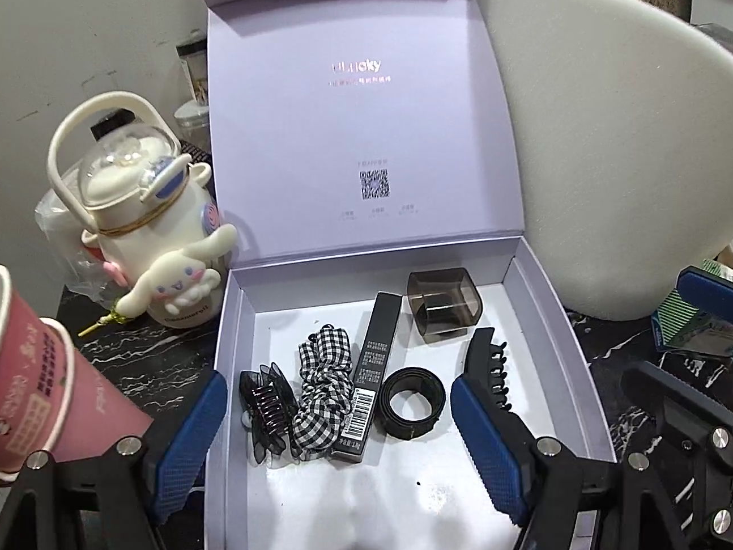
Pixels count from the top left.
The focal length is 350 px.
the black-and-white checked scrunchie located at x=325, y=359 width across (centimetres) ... 3.1
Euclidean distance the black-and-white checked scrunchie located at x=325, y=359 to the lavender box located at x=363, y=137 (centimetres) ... 15.0
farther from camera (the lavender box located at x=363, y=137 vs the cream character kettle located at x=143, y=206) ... lavender box
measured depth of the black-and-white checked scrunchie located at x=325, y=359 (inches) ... 8.4
